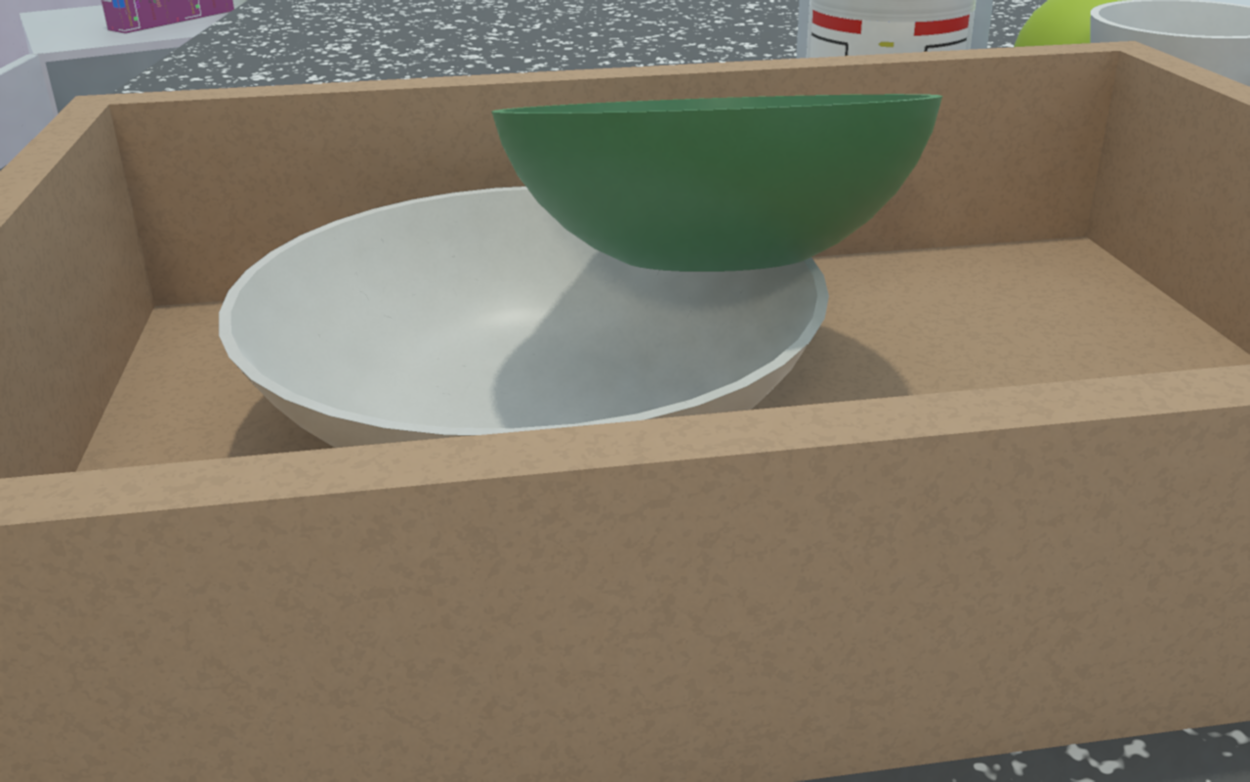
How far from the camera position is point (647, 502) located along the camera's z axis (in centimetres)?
18.7

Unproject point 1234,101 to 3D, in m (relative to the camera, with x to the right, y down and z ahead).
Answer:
(0.191, -0.091, 0.366)

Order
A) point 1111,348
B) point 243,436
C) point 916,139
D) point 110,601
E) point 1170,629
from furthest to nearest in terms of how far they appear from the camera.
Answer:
1. point 1111,348
2. point 243,436
3. point 916,139
4. point 1170,629
5. point 110,601

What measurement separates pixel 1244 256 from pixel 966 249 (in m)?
0.105

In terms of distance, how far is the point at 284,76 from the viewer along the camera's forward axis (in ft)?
2.370

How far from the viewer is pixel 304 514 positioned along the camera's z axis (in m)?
0.179

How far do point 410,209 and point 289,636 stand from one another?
0.216m

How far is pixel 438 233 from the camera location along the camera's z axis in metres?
0.385

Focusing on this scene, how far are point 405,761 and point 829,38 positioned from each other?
1.105 ft

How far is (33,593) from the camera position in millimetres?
178

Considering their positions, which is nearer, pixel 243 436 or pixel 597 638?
pixel 597 638

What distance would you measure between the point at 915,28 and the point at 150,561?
0.352 m

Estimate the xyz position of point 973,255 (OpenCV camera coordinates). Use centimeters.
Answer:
(13.3, -5.2, 44.5)

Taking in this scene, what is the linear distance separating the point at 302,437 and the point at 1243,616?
0.785 feet

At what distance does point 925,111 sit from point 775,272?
0.242 ft

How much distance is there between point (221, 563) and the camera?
0.592ft

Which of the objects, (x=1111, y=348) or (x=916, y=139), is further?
(x=1111, y=348)

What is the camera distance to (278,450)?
0.327m

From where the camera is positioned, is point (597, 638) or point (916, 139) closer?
point (597, 638)

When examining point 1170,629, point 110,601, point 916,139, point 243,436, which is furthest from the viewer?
point 243,436

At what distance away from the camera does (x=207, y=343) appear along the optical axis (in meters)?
0.388

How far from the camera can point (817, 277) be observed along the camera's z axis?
32.3 cm

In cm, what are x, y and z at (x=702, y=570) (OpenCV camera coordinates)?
(1.3, 3.0, 19.6)
